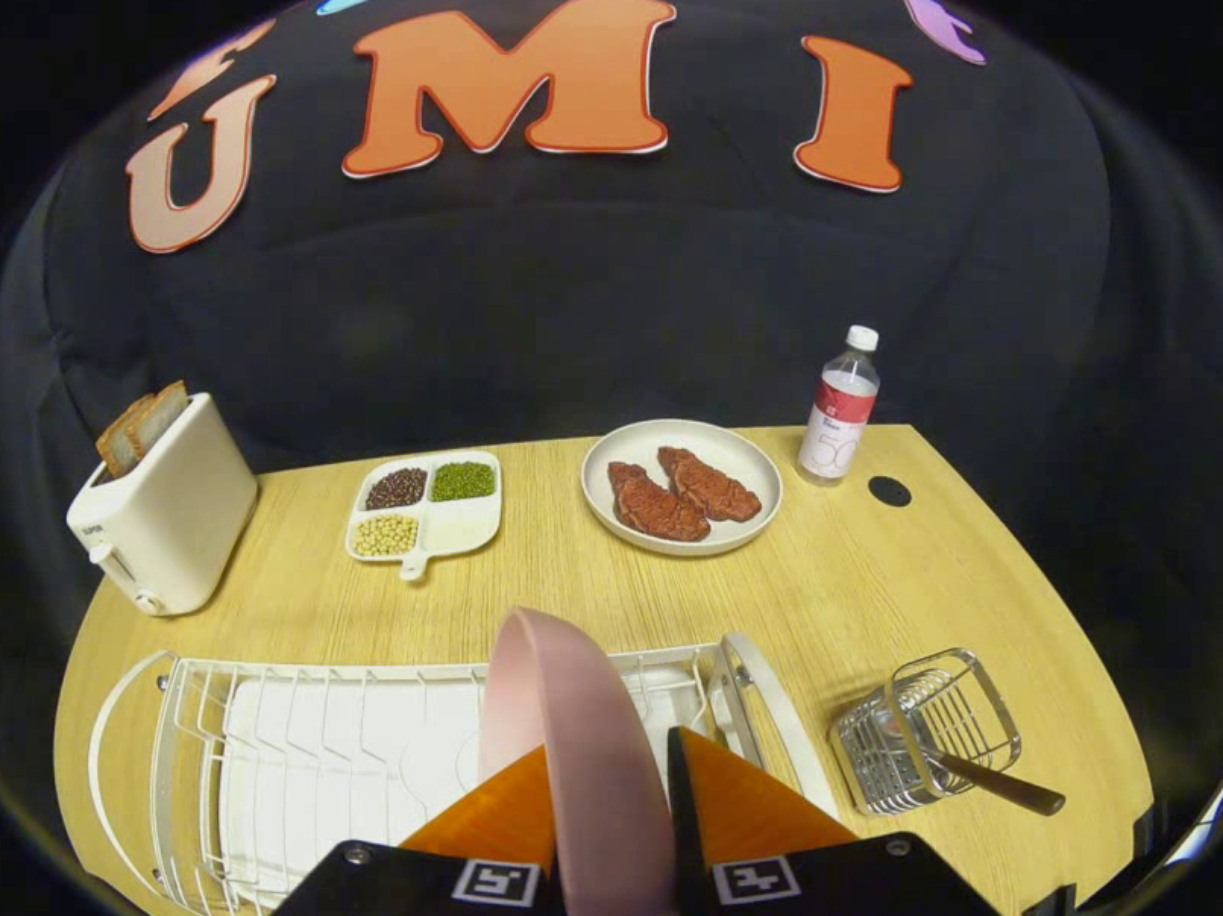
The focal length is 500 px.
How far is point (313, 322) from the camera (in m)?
0.474
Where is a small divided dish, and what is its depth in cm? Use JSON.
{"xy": [457, 520], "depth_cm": 45.3}
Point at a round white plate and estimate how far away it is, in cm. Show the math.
Location: (631, 445)
Edge pixels: (582, 471), (778, 503)
Apparent size = √((778 - 582)² + (503 - 471)²) = 199 px
True size ≈ 20.1 cm
Distance = focal length × true size / apparent size = 500 × 20.1 / 199 = 50.5 cm
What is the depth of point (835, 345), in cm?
58.0
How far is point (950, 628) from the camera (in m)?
0.369
